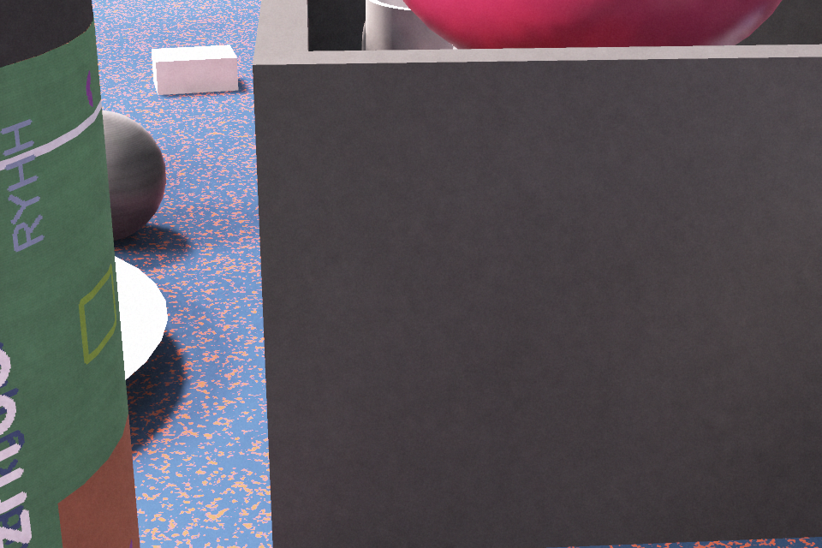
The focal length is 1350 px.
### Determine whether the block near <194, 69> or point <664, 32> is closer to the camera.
point <664, 32>

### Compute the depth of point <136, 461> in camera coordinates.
0.364 meters

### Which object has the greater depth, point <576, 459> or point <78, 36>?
point <576, 459>

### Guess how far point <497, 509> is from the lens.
0.321 meters

